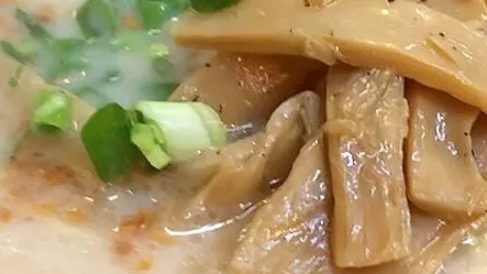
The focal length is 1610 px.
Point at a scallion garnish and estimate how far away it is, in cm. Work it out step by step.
Position in the image: (183, 127)
Opposite edges: (135, 111), (227, 139)
Span in the image = √((227 - 135)² + (139 - 111)²) = 96 px
True span ≈ 1.9 cm
Depth = focal length · true span / span in the image = 1610 · 1.9 / 96 = 31.9 cm
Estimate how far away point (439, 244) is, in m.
0.312
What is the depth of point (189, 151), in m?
0.322
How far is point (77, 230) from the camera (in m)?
0.315
